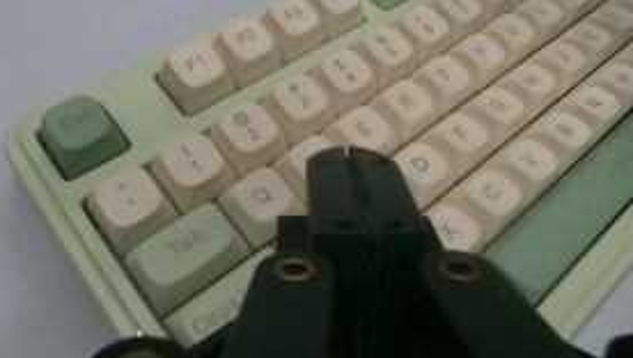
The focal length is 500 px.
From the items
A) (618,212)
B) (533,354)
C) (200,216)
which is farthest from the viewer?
(618,212)

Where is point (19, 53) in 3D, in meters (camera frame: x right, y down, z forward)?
(-0.120, -0.050, 0.193)

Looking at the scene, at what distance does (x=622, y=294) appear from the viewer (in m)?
0.16

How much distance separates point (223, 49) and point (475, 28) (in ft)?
0.31

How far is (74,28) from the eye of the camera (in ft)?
0.67

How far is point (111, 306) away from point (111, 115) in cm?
5.7

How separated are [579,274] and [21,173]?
0.505 ft

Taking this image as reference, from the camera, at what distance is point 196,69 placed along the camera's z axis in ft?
0.48

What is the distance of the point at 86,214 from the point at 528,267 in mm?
117

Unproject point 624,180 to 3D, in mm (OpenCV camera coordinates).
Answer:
(92, 0, 152)

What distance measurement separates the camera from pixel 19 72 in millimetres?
188

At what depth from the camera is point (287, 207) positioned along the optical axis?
132 millimetres

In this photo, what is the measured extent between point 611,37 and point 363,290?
6.65 inches

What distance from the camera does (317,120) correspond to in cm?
14.9

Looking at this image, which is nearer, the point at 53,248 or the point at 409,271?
the point at 409,271

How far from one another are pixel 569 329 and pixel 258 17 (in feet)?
0.43

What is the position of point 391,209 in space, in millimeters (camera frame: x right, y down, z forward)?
(12, 5, 81)

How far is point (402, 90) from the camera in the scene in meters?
0.16

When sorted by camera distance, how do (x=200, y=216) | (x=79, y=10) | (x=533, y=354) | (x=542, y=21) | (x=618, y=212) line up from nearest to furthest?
(x=533, y=354) → (x=200, y=216) → (x=618, y=212) → (x=542, y=21) → (x=79, y=10)

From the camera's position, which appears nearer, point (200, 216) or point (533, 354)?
point (533, 354)

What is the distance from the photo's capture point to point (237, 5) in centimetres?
22.1

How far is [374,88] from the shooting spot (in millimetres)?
160

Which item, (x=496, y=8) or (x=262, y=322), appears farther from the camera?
(x=496, y=8)
